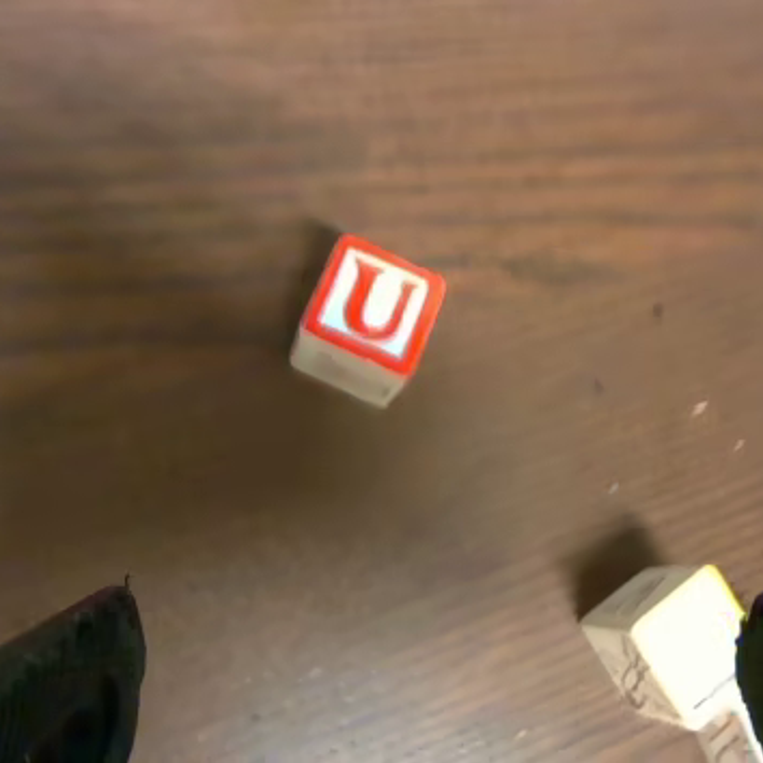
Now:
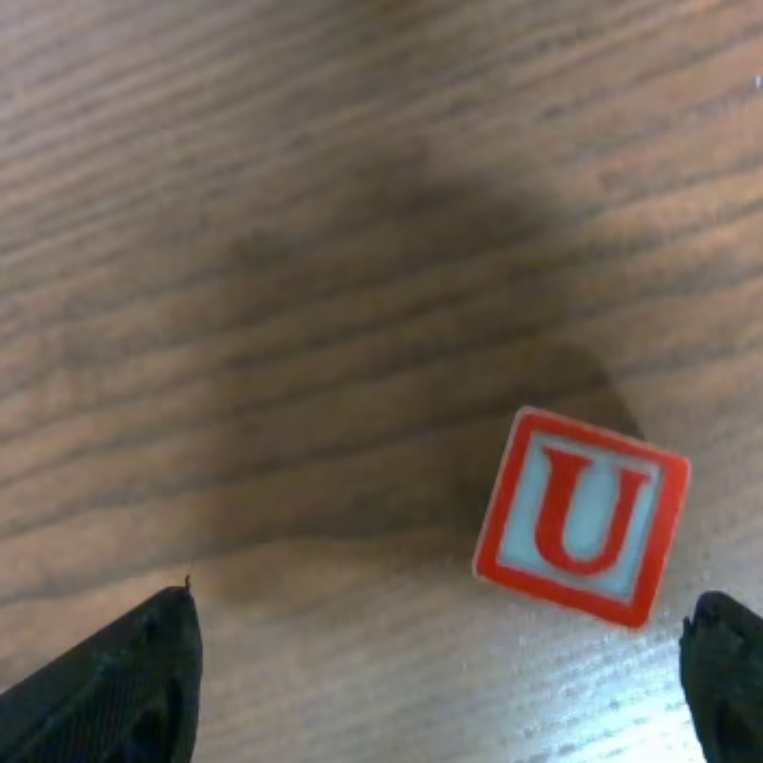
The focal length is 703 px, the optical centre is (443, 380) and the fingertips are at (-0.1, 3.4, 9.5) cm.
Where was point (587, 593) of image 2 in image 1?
[374, 350]
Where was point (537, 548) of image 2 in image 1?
[345, 319]
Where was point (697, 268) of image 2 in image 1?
[450, 212]
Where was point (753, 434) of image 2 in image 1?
[476, 314]
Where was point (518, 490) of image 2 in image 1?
[336, 281]
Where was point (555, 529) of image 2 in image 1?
[357, 308]
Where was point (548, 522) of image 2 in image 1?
[354, 304]
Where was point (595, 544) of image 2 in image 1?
[382, 322]
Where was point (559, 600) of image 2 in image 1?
[355, 351]
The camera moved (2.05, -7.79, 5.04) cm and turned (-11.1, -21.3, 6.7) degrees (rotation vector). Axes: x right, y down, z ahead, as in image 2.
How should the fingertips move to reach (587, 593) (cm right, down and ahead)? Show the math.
In image 1: (374, 350)
Lens distortion: small
With the camera's turn undone = (374, 350) rotated by (11.1, 21.3, -6.7) degrees = (631, 199)
Parallax in y = 199 - 593 = -394 px
Pixels from centre = 199 - 380 = -181 px
Depth = (focal length * move down - pixels from centre * move ahead) / parallax = (703 * (-7.79) - (-181) * 5.04) / (-394) = (-5476.37 - (-912.24)) / (-394) = -4564.13 / (-394) = 11.6 cm
Right of the camera = (x - centre x) * depth / focal length = (587 - 443) * 11.6 / 703 = 2.4 cm
Down from the camera = (y - centre y) * depth / focal length = (593 - 380) * 11.6 / 703 = 3.5 cm
Offset = (right, down, depth) - fingertips = (2.4, 3.5, 11.6) - (-0.1, 3.4, 9.5) = (2.5, 0.1, 2.1) cm
Between the fingers? no
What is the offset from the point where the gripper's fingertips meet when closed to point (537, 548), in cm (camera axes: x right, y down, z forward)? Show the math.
In image 1: (345, 319)
Lens distortion: small
With the camera's turn undone = (345, 319) rotated by (11.1, 21.3, -6.7) degrees = (596, 171)
Parallax in y = 171 - 548 = -377 px
Pixels from centre = 171 - 380 = -209 px
Depth = (focal length * move down - pixels from centre * move ahead) / parallax = (703 * (-7.79) - (-209) * 5.04) / (-377) = (-5476.37 - (-1053.36)) / (-377) = -4423.01 / (-377) = 11.7 cm
Right of the camera = (x - centre x) * depth / focal length = (537 - 443) * 11.7 / 703 = 1.6 cm
Down from the camera = (y - centre y) * depth / focal length = (548 - 380) * 11.7 / 703 = 2.8 cm
Offset = (right, down, depth) - fingertips = (1.6, 2.8, 11.7) - (-0.1, 3.4, 9.5) = (1.7, -0.6, 2.2) cm
Between the fingers? no
